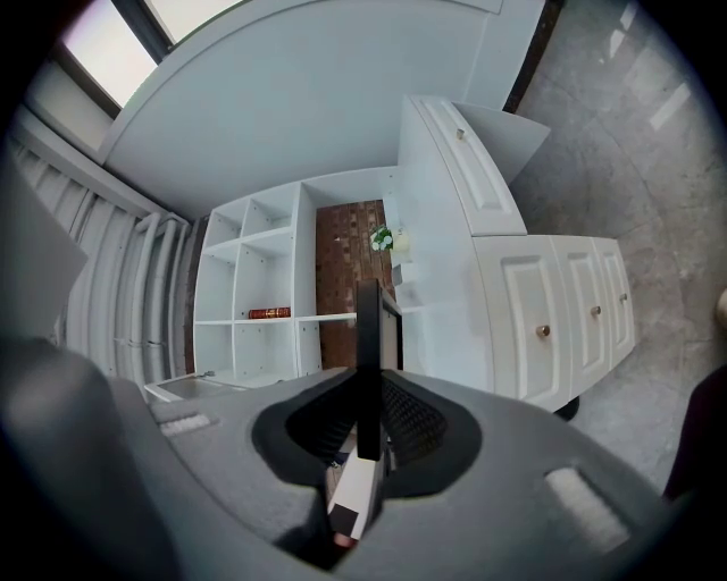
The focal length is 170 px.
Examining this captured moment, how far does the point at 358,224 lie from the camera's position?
1.099m

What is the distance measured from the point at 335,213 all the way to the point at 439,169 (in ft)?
2.894

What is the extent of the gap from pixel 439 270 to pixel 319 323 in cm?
75.6

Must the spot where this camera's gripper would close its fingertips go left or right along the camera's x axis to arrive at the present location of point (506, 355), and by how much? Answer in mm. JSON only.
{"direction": "right", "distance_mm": 263}

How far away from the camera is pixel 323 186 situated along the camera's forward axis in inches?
35.28

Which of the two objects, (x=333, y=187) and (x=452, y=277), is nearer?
(x=452, y=277)

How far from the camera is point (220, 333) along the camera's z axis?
2.941ft

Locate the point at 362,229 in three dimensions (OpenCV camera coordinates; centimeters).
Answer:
(-2.1, -38.2, 108.9)

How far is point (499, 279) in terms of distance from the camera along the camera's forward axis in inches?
11.06

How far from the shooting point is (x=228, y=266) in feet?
3.337

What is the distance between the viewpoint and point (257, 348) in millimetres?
837

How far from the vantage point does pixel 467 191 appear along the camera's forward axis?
0.324 m

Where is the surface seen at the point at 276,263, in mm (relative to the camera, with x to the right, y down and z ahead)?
(-567, -155, 1014)

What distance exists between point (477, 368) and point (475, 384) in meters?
0.039

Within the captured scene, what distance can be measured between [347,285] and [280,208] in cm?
66.4

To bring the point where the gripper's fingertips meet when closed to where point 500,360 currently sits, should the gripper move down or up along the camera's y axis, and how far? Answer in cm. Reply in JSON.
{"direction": "down", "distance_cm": 7.8}

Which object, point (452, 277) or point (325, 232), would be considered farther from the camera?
point (325, 232)

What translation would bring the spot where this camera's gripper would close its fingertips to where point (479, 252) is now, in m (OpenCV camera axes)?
(0.227, -0.122, 0.188)

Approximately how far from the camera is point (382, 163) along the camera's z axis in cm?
103.2

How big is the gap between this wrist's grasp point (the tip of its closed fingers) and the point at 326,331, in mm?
923

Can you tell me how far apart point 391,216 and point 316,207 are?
504mm

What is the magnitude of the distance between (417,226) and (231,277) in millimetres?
1226

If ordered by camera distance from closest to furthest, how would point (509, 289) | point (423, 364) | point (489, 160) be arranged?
point (509, 289) → point (489, 160) → point (423, 364)

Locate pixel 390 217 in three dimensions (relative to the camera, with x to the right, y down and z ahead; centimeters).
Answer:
(14.4, -42.6, 98.3)

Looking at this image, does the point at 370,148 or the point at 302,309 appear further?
the point at 370,148

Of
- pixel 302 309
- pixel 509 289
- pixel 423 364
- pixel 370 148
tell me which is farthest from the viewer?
pixel 370 148

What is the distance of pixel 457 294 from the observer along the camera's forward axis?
37.7cm
